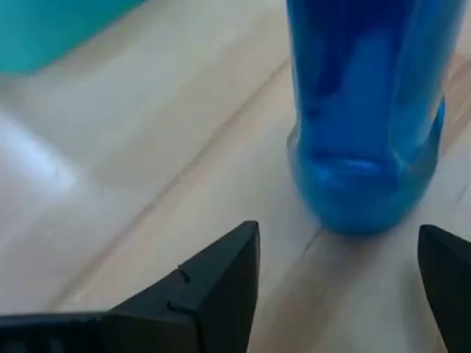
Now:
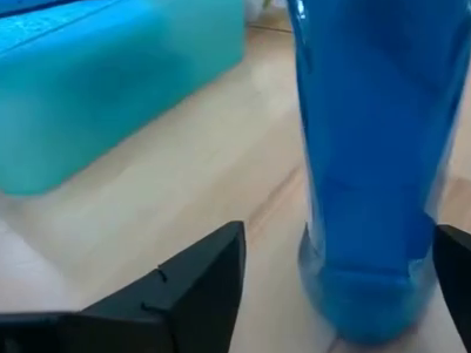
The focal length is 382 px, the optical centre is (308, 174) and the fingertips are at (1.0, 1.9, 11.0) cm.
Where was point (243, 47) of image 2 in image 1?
out of view
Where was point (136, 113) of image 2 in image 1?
out of view
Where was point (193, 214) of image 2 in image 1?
[191, 96]
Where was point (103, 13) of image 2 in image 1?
out of view
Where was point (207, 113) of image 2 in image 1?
out of view
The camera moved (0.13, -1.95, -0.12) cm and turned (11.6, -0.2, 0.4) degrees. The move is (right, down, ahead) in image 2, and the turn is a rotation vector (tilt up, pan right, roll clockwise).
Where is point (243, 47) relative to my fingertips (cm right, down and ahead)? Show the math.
Match in image 1: out of view, so can't triangulate
Depth by eye ≈ 27.0 cm
Right of the camera = (x - centre x) · depth / focal length = (243 - 308) · 27.0 / 382 = -4.6 cm
Down from the camera = (y - centre y) · depth / focal length = (47 - 174) · 27.0 / 382 = -9.0 cm
Offset = (right, down, depth) - fingertips = (-4.6, -9.0, 27.0) - (1.0, 1.9, 11.0) = (-5.6, -10.9, 16.0) cm
If I closed now, would that point be between the fingertips? no
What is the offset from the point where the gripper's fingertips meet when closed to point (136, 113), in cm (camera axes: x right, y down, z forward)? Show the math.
Match in image 1: out of view, so can't triangulate
Depth by eye ≈ 21.2 cm
Right of the camera = (x - centre x) · depth / focal length = (136 - 308) · 21.2 / 382 = -9.5 cm
Down from the camera = (y - centre y) · depth / focal length = (113 - 174) · 21.2 / 382 = -3.4 cm
Offset = (right, down, depth) - fingertips = (-9.5, -3.4, 21.2) - (1.0, 1.9, 11.0) = (-10.5, -5.3, 10.2) cm
If I closed now, would that point be between the fingertips? no
